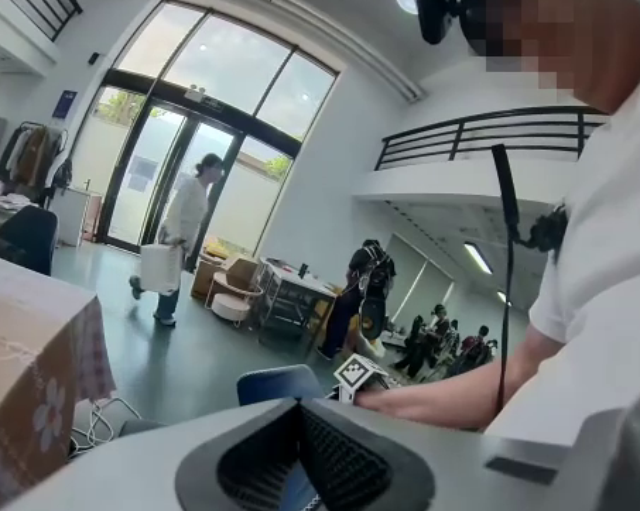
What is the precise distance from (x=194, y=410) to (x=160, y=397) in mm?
226

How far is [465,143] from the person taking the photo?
248.2cm

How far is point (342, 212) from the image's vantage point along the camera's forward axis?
3926 millimetres

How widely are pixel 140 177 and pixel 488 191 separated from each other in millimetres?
4575

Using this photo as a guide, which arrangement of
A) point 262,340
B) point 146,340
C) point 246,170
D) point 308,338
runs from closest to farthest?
point 146,340, point 262,340, point 308,338, point 246,170

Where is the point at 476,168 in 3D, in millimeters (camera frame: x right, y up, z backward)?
(1702, 998, -2070)

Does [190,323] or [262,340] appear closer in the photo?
[190,323]

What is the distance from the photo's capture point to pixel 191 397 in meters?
1.01

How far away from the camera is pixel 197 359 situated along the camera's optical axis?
1.40m

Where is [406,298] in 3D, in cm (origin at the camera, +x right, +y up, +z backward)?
(219.6, -103.9, -518.3)

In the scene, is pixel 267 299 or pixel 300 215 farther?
pixel 300 215

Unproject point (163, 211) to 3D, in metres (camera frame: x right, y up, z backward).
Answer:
(-2.469, 0.805, -2.938)

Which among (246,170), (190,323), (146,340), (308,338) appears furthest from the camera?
(246,170)

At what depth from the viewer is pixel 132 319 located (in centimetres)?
141.1

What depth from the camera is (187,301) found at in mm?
2256

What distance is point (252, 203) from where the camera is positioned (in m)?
3.56

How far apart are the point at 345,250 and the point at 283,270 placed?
1.76 metres

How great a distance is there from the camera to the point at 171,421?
0.77 meters

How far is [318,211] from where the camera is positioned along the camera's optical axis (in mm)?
3768

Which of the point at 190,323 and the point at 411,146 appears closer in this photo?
the point at 190,323

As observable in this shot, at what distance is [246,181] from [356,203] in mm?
1988

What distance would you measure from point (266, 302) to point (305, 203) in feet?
6.48

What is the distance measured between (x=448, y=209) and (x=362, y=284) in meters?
2.07
